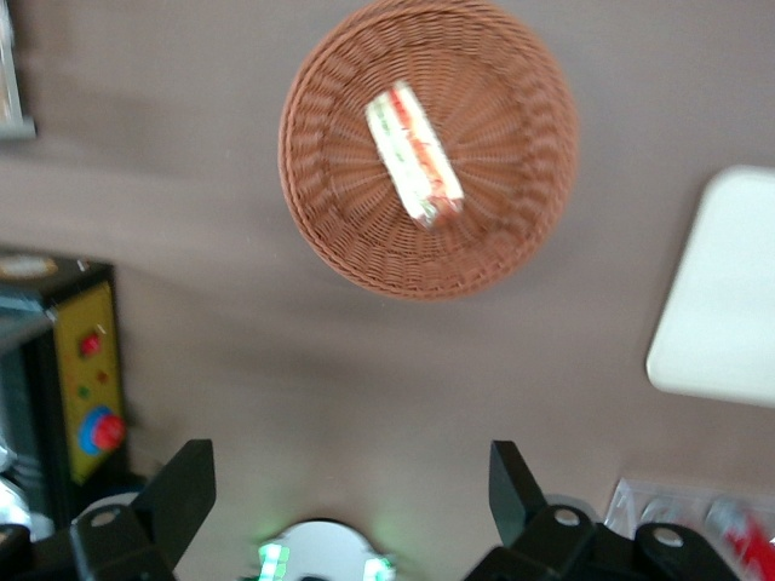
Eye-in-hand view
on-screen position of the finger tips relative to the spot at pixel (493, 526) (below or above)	Above
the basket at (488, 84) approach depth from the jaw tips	35 centimetres
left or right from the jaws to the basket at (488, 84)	Right
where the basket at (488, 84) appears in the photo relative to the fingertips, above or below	Above
